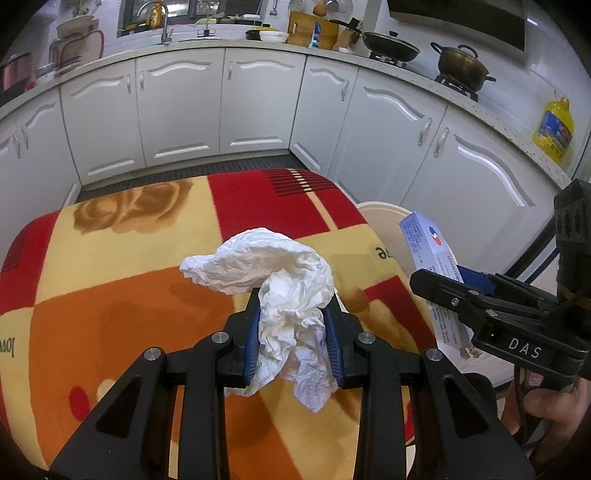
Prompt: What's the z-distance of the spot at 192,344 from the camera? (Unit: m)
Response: 0.156 m

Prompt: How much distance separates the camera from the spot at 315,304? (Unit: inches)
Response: 3.9 in

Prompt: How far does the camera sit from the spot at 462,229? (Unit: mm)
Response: 565 mm

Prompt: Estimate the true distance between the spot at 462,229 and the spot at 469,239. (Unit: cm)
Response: 3.8 cm

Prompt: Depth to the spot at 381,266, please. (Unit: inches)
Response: 9.7 in

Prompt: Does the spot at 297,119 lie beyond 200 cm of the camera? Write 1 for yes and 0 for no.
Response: 0

